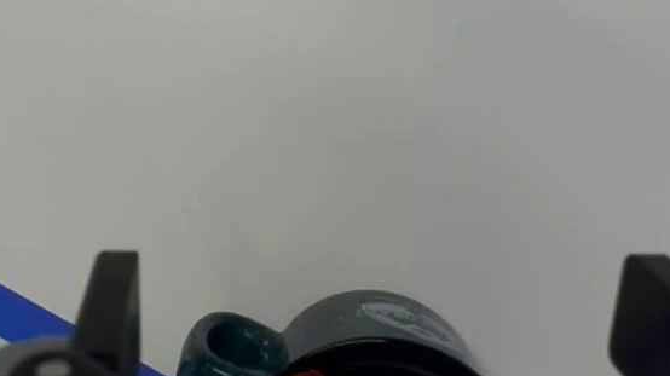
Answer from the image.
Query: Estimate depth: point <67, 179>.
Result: 398 mm
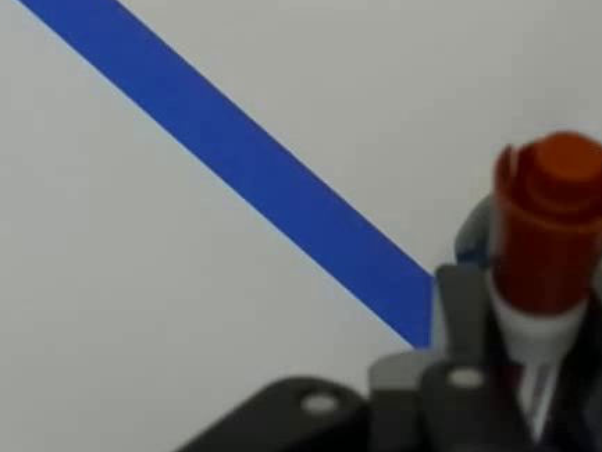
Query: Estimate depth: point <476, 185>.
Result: 350 mm
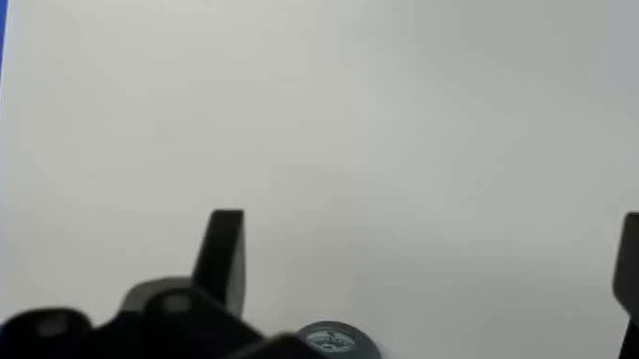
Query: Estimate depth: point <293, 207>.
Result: 636 mm
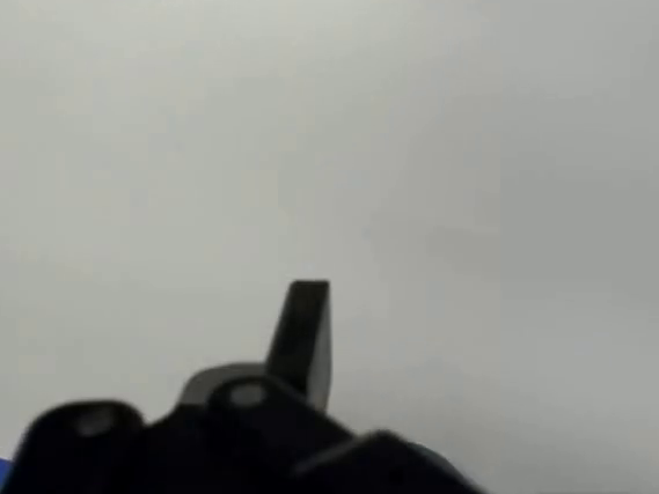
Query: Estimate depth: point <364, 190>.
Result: 536 mm
